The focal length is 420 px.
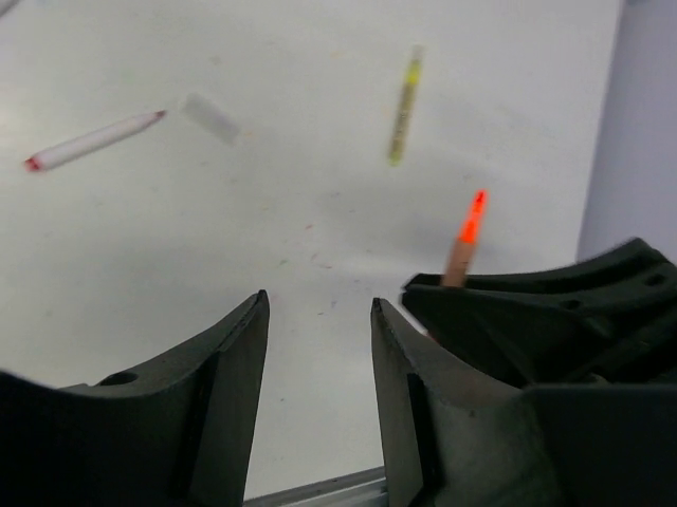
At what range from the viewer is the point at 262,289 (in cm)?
32.0

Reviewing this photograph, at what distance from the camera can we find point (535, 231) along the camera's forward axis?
22.87 inches

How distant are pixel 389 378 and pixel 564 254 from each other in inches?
25.06

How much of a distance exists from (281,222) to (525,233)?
1.229ft

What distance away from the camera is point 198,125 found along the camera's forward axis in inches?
11.85

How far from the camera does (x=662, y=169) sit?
2.004ft

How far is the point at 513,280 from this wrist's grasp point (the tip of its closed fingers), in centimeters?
11.9

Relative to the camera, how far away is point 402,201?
42.7 cm

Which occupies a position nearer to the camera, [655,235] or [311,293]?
[311,293]

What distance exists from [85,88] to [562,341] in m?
0.309

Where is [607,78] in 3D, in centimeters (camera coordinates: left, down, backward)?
(-43.0, -28.2, -65.0)

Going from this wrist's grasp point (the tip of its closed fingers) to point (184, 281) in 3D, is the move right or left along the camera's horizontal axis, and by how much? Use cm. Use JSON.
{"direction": "left", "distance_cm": 10.8}

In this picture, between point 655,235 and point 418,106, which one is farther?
point 655,235

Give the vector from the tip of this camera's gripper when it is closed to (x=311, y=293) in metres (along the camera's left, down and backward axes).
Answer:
(0.017, 0.016, -0.228)

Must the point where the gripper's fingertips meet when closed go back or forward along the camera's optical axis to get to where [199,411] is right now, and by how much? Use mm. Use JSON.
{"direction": "back", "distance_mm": 75}

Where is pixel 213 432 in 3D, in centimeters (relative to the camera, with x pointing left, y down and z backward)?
(2.5, 3.6, -8.3)

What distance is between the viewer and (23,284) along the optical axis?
0.253 metres

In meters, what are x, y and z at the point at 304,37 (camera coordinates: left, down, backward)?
(0.027, -0.181, -0.340)

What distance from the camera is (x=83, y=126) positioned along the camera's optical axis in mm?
260

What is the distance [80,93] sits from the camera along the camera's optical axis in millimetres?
257

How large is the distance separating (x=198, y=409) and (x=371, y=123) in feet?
1.173

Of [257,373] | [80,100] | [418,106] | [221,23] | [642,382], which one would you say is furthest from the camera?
[418,106]

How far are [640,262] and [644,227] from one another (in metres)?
0.534

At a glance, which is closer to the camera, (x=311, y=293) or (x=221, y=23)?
(x=221, y=23)

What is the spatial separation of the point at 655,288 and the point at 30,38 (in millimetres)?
348

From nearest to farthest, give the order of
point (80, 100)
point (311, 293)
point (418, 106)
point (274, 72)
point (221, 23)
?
point (80, 100)
point (221, 23)
point (274, 72)
point (311, 293)
point (418, 106)

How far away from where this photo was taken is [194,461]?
0.072m
